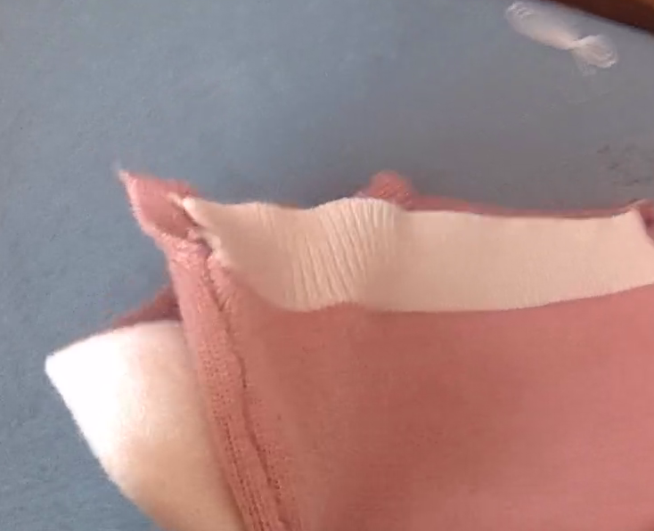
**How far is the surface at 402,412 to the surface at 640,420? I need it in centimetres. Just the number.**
12.9

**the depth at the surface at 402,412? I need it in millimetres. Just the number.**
215

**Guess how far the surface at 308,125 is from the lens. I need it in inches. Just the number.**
11.1

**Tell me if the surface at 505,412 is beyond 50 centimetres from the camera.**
No

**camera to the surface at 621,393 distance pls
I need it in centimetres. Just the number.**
27.2

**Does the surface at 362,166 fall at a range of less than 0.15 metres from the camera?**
No

